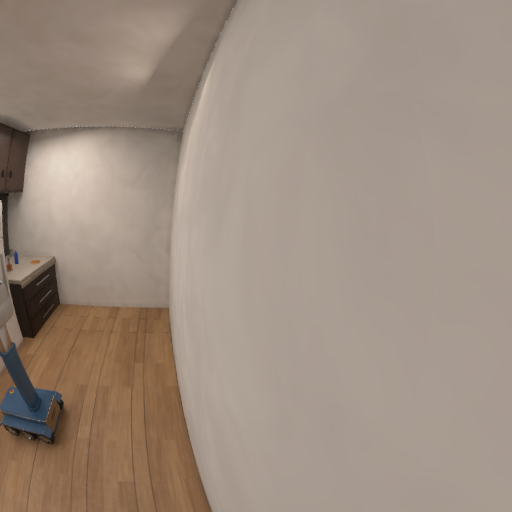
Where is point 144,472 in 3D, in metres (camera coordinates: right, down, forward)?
(-0.850, 1.650, 1.033)

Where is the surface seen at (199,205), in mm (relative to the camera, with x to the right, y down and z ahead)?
(-194, -173, 756)

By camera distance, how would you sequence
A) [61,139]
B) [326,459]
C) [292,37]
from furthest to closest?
[61,139], [292,37], [326,459]

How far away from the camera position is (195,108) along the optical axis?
1483 millimetres

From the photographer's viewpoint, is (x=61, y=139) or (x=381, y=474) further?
(x=61, y=139)

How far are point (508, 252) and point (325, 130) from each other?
0.16 m

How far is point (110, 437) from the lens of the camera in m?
1.23

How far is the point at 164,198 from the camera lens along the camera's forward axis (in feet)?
10.93

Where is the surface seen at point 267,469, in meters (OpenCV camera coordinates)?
(0.016, 0.306, 0.227)

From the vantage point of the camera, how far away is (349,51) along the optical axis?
12.5 centimetres

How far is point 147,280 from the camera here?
139.61 inches

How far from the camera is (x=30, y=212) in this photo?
2.42m

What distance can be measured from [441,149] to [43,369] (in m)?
3.25

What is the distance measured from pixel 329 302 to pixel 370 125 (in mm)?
130

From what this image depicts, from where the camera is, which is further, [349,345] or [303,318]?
[303,318]

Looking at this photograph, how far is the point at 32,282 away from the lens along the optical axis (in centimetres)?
205.1

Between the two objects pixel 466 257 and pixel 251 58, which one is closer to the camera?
pixel 466 257

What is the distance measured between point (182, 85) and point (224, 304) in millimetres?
2135

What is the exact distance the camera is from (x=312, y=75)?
0.576 feet

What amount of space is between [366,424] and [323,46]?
0.32 meters

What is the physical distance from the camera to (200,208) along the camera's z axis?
0.73 metres

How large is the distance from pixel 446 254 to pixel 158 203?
3.71m

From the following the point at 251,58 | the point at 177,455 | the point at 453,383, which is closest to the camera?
the point at 453,383
